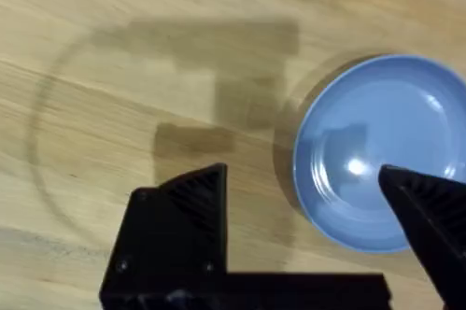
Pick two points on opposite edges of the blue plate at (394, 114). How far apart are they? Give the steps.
Real span: about 17.2 cm
Opposite edges: (310, 218), (461, 80)
Span in the image = sqrt((461 - 310)^2 + (218 - 80)^2) = 205 px
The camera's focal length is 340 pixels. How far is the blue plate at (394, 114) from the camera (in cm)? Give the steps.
Depth = focal length * real span / span in the image = 340 * 17.2 / 205 = 28.5 cm
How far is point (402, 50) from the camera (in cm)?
30.1
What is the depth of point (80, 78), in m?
0.28
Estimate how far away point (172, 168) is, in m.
0.30
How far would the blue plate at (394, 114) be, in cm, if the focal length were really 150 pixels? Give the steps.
Depth = focal length * real span / span in the image = 150 * 17.2 / 205 = 12.6 cm
